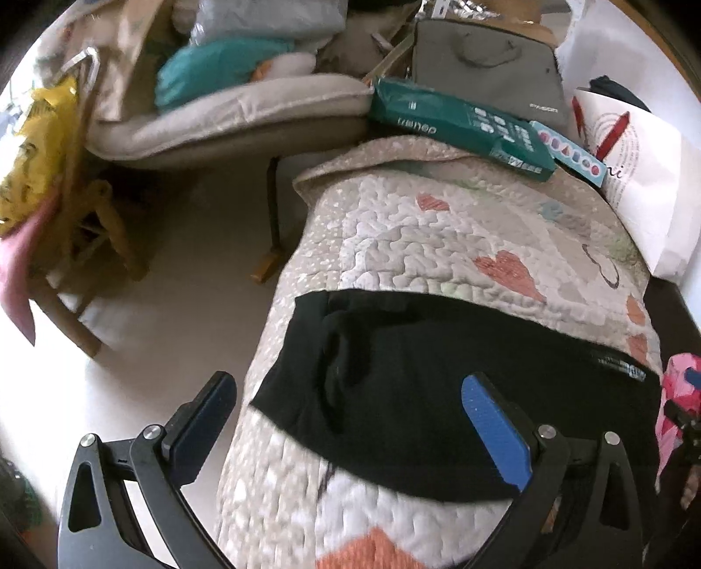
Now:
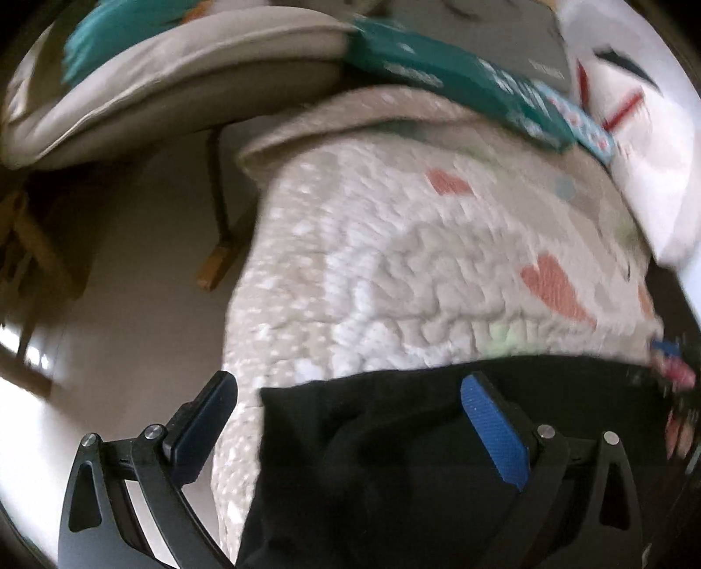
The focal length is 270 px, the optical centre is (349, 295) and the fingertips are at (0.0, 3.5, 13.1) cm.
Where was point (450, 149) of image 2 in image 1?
[444, 181]
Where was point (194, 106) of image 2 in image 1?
[265, 143]
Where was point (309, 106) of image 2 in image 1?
[343, 149]
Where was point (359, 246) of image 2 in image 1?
[362, 235]
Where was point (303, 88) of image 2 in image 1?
[339, 136]
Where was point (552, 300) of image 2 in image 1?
[501, 279]
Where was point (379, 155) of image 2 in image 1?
[385, 185]
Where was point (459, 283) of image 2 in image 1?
[420, 257]
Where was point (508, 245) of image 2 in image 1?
[470, 242]
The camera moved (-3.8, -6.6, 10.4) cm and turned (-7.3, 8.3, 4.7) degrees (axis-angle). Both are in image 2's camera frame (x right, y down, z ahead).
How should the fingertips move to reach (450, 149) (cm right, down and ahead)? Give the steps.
Match in image 1: (444, 181)
Lens distortion: too large to triangulate
Depth ≈ 25.4 cm
Right of the camera ≈ 11.3 cm
Down from the camera ≈ -16.2 cm
Offset = (right, down, depth) − fingertips = (11.3, -16.2, 25.4) − (0.0, 3.5, 13.1) = (11.3, -19.7, 12.3) cm
Would the fingertips close on that exact spot? no
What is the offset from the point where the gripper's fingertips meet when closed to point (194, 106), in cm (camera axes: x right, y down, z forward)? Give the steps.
Match in image 1: (265, 143)
Lens distortion: too large to triangulate
Depth ≈ 16.4 cm
Right of the camera ≈ -13.6 cm
Down from the camera ≈ -16.6 cm
Offset = (right, down, depth) − fingertips = (-13.6, -16.6, 16.4) − (0.0, 3.5, 13.1) = (-13.6, -20.1, 3.3) cm
Would the fingertips close on that exact spot? no
